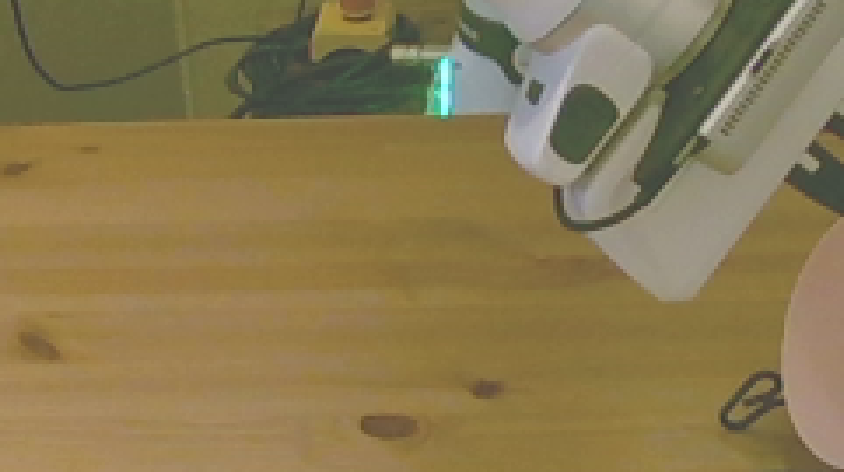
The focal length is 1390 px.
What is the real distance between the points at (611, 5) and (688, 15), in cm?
3.1
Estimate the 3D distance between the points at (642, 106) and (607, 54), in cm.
3.2
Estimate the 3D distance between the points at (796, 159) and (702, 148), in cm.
4.2
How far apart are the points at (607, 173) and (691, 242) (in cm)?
5.2
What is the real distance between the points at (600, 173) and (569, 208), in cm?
2.4
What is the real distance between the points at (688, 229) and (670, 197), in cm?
1.6
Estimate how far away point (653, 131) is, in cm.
57.2
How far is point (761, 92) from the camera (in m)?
0.580
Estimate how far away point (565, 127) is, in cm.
56.3
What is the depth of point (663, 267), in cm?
59.2
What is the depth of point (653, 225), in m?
0.589
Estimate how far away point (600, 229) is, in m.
0.581
